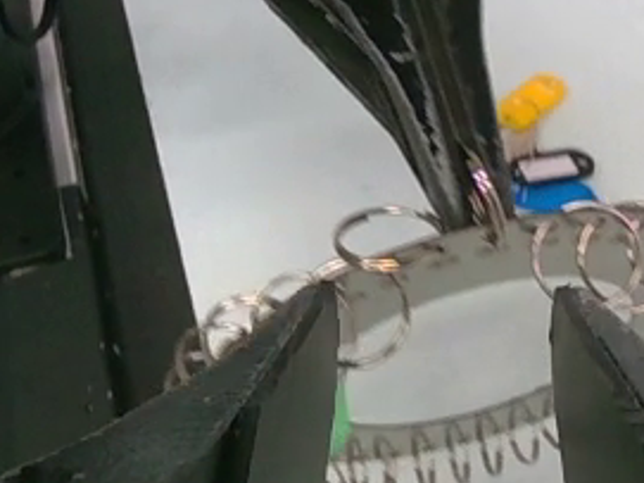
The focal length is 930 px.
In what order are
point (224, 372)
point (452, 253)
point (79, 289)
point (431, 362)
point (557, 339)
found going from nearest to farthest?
point (224, 372) < point (557, 339) < point (452, 253) < point (431, 362) < point (79, 289)

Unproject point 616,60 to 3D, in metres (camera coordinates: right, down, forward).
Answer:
(0.168, -0.103, 0.512)

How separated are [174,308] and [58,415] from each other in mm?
69

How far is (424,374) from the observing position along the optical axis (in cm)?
41.9

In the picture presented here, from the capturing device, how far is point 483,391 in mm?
413

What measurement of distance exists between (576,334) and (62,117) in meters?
0.424

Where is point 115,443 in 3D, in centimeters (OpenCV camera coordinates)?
(-1.9, 1.9, 9.1)

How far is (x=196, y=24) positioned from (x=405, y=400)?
25.8 cm

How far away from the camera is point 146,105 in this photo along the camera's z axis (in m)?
0.517

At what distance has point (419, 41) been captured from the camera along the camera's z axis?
6.63 inches

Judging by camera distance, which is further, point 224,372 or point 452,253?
point 452,253

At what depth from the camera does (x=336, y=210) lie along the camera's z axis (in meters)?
0.471

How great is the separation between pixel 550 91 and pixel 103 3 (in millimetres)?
264

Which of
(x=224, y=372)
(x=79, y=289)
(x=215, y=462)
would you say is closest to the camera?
(x=215, y=462)

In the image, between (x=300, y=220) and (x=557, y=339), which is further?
(x=300, y=220)

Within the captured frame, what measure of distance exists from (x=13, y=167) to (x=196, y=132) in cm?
9.1

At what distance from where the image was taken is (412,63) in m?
0.168

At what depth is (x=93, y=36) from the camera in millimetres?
544

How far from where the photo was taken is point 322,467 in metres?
0.133

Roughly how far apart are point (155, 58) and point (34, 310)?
6.42 inches

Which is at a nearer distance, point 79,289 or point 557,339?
point 557,339

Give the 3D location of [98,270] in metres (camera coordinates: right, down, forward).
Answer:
(-0.105, 0.013, 0.463)

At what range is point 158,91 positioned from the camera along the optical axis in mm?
519
